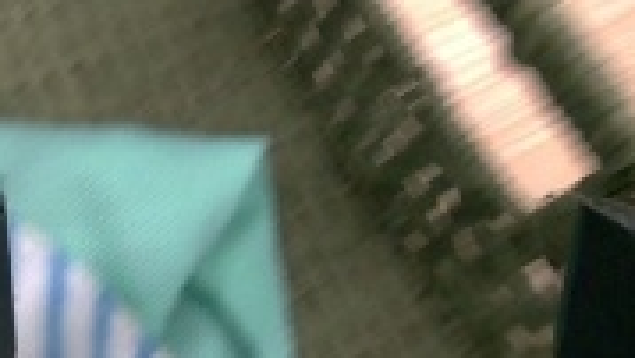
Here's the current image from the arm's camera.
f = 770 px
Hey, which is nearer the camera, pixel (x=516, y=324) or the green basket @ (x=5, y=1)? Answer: pixel (x=516, y=324)
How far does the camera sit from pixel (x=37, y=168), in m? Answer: roughly 0.215m
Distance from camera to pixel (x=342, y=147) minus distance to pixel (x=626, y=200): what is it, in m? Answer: roughly 0.095m
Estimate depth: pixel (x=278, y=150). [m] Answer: roughly 0.252m
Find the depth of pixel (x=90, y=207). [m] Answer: roughly 0.210m
